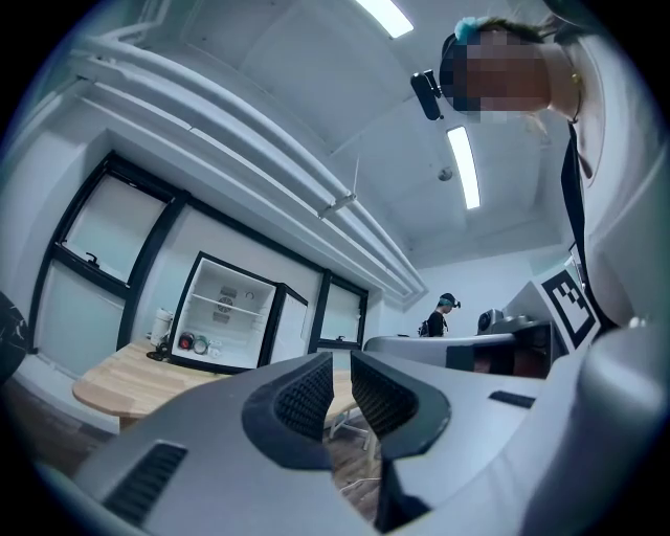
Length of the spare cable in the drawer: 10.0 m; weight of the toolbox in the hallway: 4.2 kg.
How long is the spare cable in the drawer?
10.0 m
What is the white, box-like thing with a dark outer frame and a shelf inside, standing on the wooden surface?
It is a small fridge with its door open.
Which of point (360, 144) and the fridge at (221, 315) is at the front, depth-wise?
the fridge at (221, 315)
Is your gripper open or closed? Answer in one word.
Open
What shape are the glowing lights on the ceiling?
They are long, narrow rectangles.
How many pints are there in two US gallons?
16 pints
